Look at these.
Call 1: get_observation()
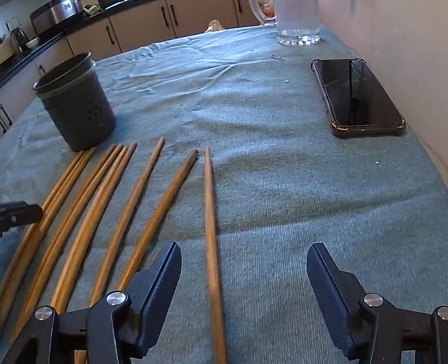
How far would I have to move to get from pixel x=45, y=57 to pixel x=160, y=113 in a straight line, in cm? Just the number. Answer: 141.8
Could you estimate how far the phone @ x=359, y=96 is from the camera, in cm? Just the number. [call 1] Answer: 24.7
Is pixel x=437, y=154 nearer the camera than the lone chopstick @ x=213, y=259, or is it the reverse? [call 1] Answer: lone chopstick @ x=213, y=259
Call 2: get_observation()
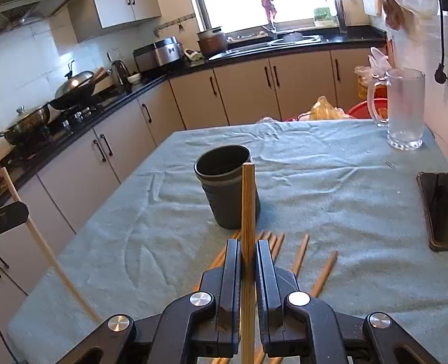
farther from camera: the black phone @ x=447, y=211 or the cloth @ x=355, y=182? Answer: cloth
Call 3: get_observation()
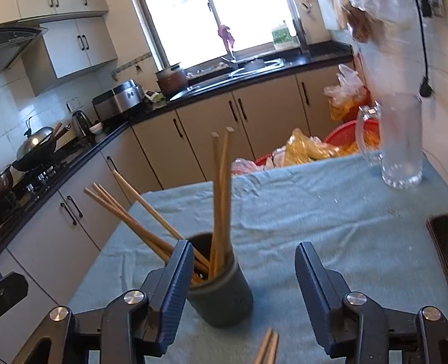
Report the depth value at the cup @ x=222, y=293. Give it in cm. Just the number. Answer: 26.3
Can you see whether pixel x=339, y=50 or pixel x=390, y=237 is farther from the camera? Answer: pixel x=339, y=50
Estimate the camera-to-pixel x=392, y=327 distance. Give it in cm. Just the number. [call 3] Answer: 5.8
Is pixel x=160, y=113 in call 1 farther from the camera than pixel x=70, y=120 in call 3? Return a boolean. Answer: False
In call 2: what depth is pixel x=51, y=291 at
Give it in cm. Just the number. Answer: 36.0
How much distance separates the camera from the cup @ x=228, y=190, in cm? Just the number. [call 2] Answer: 34.8
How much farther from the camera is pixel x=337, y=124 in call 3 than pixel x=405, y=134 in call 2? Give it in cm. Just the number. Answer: 95.7
